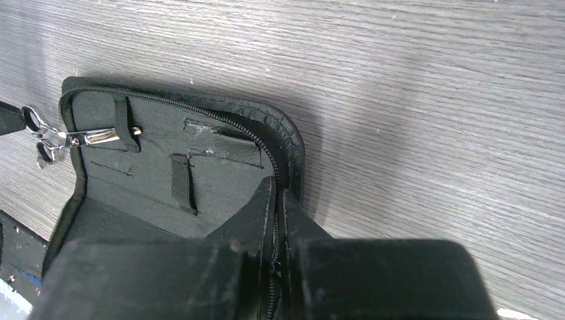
Of the spot at pixel (106, 224) and the spot at pixel (438, 39), the more remote from the camera is the spot at pixel (106, 224).
Relative to the camera, the spot at pixel (368, 178) sits at a depth of 15 cm.
When the spot at pixel (227, 158) and the spot at pixel (484, 80) are compared by distance to the camera, the closer is the spot at pixel (484, 80).
Seen from the camera, of the spot at pixel (546, 117) and the spot at pixel (248, 27) the further one is the spot at pixel (248, 27).
Between the spot at pixel (438, 39) and the spot at pixel (484, 80), the distance is 3 cm.
As the crow flies, the spot at pixel (546, 117) to the spot at pixel (106, 224) is 30 cm.
